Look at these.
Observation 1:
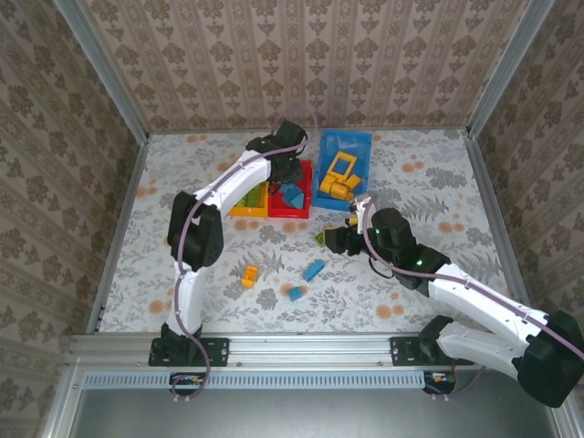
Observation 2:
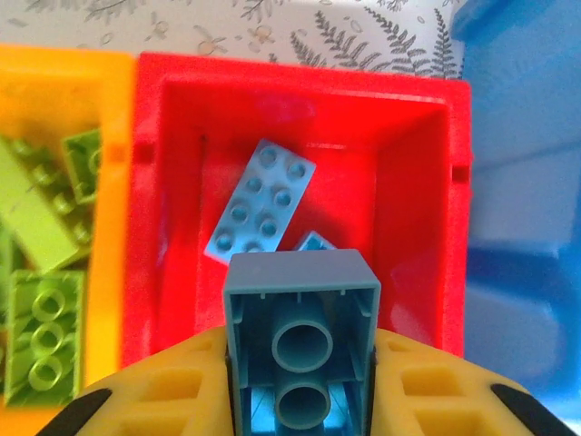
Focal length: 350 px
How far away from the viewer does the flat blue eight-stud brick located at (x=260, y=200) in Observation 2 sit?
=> 0.176m
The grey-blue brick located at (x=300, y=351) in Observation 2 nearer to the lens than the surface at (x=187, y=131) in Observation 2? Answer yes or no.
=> yes
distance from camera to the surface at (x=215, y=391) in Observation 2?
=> 0.062m
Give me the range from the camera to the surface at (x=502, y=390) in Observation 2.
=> 0.061m
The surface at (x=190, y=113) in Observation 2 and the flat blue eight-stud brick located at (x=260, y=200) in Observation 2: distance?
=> 0.053m
